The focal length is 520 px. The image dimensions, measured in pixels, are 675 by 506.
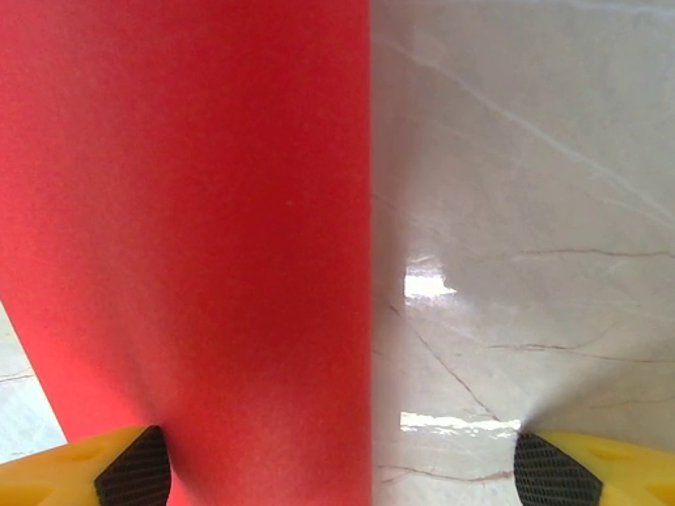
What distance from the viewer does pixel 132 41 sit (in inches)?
2.74

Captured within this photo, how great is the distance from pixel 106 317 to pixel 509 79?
0.081m

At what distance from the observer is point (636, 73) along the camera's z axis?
0.185ft

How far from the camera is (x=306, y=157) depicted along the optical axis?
71mm

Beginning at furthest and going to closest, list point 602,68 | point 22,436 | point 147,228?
point 22,436, point 147,228, point 602,68

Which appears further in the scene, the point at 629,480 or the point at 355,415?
the point at 355,415

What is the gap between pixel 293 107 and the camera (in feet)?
0.224

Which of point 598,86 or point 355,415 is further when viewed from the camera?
point 355,415

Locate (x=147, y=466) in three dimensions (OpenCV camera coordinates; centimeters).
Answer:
(-3.2, 3.5, 8.4)

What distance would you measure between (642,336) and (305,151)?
0.179 feet

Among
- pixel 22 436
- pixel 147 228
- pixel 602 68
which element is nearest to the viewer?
pixel 602 68

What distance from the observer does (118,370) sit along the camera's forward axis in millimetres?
103

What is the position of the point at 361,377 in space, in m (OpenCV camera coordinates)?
(0.004, 0.022, 0.090)

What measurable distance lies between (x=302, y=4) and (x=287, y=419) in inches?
2.63

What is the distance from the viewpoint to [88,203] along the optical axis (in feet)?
0.280

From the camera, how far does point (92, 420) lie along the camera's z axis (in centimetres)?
11.8

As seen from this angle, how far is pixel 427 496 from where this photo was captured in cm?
10.4

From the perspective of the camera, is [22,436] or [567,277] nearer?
[567,277]

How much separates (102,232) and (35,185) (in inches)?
0.57

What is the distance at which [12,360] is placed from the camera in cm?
12.2

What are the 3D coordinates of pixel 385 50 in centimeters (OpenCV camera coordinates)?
(0.6, -2.5, 6.3)

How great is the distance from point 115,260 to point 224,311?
2.2cm

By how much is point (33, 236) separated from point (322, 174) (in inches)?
2.32
